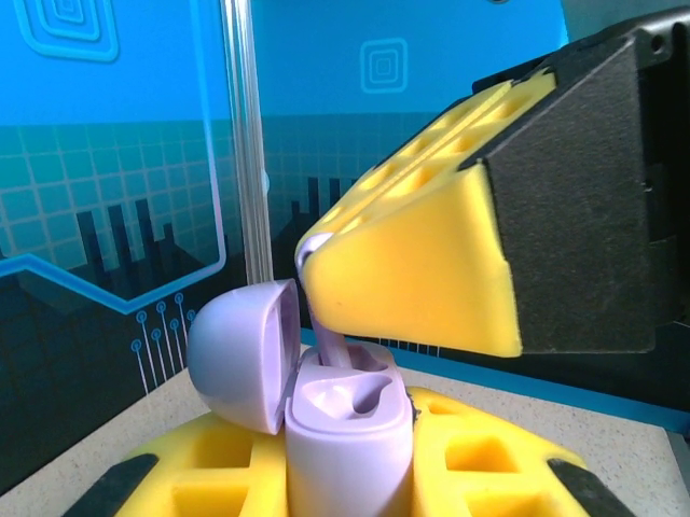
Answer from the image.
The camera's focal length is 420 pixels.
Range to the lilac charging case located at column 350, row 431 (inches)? 2.2 in, roughly.
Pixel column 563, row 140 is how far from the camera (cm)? The depth is 6.5 cm.
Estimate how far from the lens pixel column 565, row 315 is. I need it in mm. I'd estimate 72 mm.
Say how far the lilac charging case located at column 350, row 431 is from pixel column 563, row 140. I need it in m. It comes to 0.054 m.
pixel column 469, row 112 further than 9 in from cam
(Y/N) N
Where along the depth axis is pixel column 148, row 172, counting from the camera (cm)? Roughly 60.6 cm from the viewpoint.
